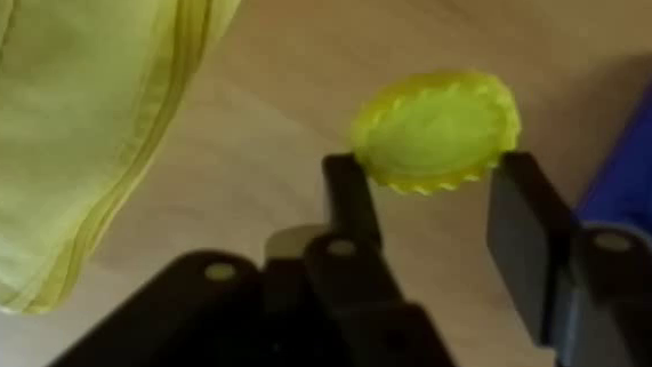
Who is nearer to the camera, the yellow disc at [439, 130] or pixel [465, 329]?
The yellow disc at [439, 130] is the nearer one.
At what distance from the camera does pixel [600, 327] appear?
That's 4.4 inches.
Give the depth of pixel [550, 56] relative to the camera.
Close to 8.4 inches.
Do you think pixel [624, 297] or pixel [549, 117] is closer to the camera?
Looks like pixel [624, 297].
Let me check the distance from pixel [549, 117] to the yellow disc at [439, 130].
About 3.0 inches.
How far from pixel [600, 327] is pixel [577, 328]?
About 0.7 inches apart.
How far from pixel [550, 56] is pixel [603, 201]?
Somewhere around 1.9 inches.
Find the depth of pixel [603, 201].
Roughly 9.3 inches from the viewpoint.
